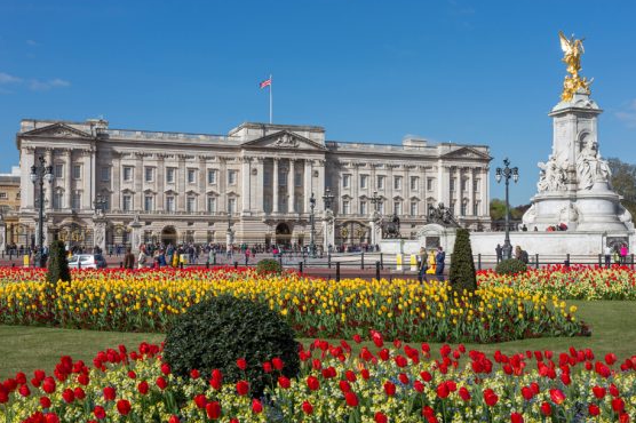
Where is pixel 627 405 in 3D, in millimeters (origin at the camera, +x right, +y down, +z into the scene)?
(2555, 1602, 5857)

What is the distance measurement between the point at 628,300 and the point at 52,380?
54.6 feet

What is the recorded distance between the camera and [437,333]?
12.0 meters

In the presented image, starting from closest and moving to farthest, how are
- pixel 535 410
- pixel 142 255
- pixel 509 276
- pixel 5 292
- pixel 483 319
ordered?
pixel 535 410, pixel 483 319, pixel 5 292, pixel 509 276, pixel 142 255

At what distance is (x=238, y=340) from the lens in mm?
6647

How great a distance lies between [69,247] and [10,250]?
765cm

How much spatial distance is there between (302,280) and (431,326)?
5.53m

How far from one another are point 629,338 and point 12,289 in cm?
1261

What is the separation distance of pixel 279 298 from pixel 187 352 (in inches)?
287

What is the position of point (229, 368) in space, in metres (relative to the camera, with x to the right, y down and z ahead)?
(-0.82, 1.45, 6.58)

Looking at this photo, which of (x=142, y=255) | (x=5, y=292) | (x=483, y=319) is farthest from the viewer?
(x=142, y=255)

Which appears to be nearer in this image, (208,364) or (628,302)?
(208,364)

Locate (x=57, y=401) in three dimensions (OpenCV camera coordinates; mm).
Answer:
(-2126, 1557, 5833)

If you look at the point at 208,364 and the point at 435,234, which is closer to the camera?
the point at 208,364

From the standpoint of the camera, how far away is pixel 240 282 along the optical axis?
16.5 metres

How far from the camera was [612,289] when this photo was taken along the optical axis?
61.7 ft

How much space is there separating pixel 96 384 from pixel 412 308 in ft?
23.4

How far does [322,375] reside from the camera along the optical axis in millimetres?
6753

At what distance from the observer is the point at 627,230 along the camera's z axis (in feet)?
116

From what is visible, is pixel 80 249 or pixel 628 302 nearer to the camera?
pixel 628 302

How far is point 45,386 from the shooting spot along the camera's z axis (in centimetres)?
558

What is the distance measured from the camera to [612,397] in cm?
580

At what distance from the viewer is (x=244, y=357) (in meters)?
6.60
